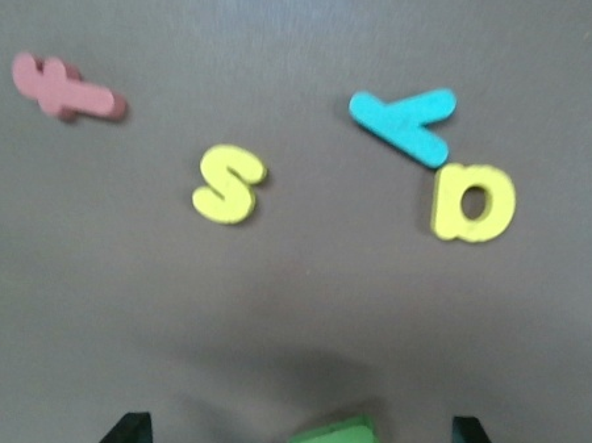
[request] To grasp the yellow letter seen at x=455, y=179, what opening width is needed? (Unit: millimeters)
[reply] Roughly 26mm
